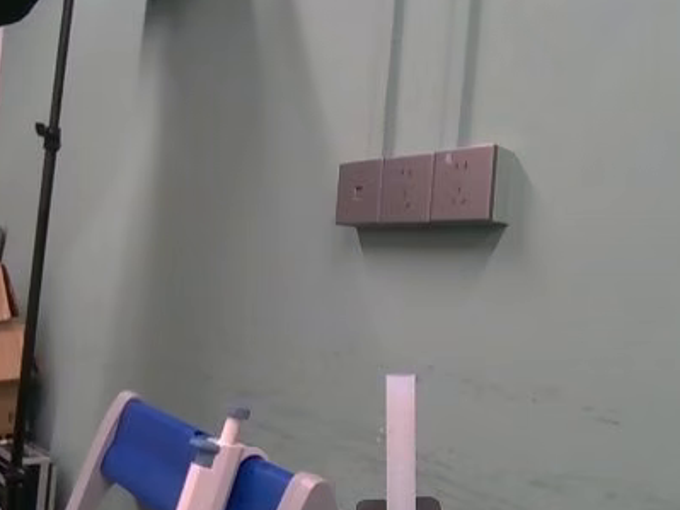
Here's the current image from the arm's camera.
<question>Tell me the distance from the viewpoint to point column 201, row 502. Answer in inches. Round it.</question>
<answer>17</answer>
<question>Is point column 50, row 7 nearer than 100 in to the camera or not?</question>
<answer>Yes</answer>
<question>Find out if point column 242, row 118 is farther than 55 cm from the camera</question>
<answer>Yes</answer>
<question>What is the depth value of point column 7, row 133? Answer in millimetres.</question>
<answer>2352</answer>
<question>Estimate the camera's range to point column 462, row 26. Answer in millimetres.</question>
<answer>846</answer>
